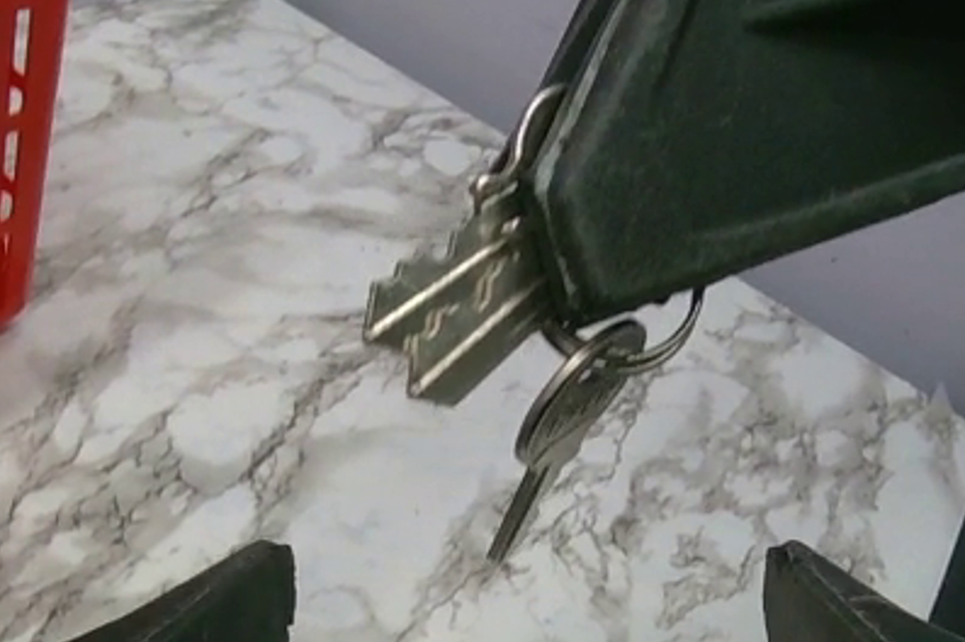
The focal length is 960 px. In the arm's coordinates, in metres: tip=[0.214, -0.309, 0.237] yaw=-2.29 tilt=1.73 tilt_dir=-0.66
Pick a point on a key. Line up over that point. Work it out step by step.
Key: at (455, 307)
Going straight down, the gripper lands at: (524, 569)
Offset right in the picture ≈ -0.024 m
Offset up in the picture ≈ -0.032 m (measured parallel to the ground, though from here the point appears above the landing spot)
Picture right, in the arm's axes = (cos(yaw), sin(yaw)) = (cos(-2.29), sin(-2.29)) = (-0.659, -0.752)
Picture up, in the arm's axes = (-sin(yaw), cos(yaw)) = (0.752, -0.659)
Move = offset right * picture right + offset up * picture up = -0.024 * (-0.659, -0.752) + (-0.032) * (0.752, -0.659) = (-0.008, 0.039) m
Target = tip + move = (0.214, -0.309) + (-0.008, 0.039) = (0.206, -0.270) m
Length of the move = sqrt((-0.008)^2 + 0.039^2) = 0.040 m
Lined up already (within 0.02 m)? 0.040 >= 0.02, so no
